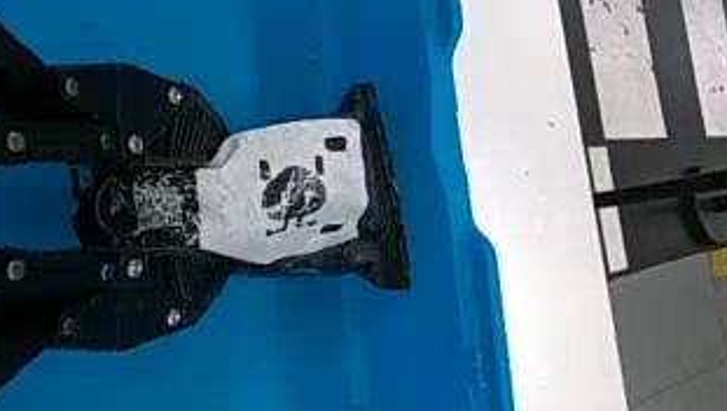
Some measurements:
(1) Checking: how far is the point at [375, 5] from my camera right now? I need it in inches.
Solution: I'd say 8.9 in.
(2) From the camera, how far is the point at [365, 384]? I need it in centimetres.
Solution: Depth: 23.7 cm.
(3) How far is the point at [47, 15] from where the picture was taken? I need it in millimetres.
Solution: Around 197 mm.
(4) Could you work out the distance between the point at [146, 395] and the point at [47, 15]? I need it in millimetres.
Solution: That's roughly 149 mm.
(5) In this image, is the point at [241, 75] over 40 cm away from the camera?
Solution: no
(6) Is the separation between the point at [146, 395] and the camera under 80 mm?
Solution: no
